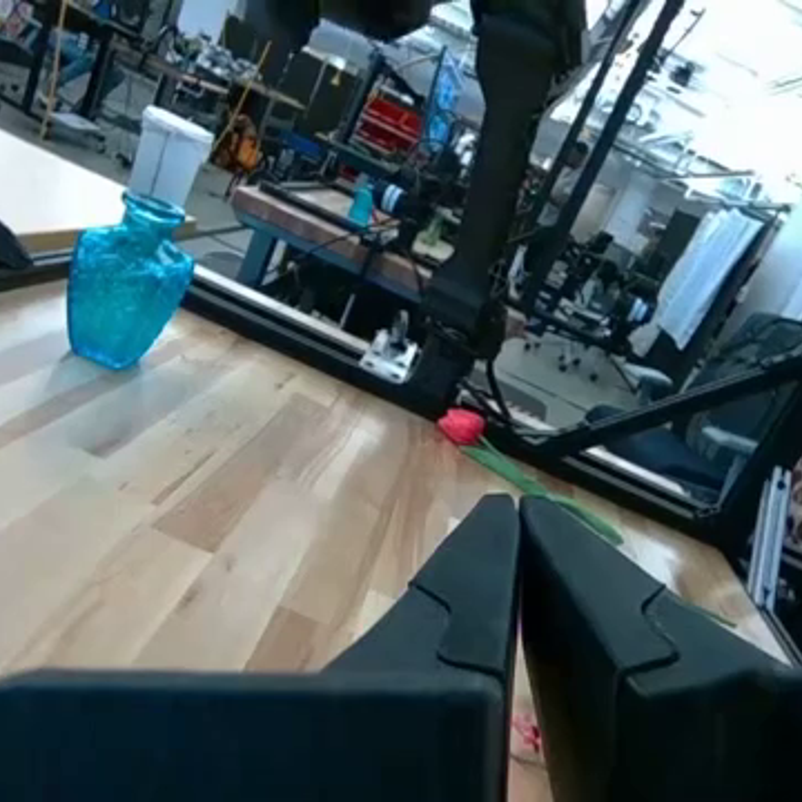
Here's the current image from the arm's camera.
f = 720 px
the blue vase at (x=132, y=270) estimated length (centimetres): 12.9
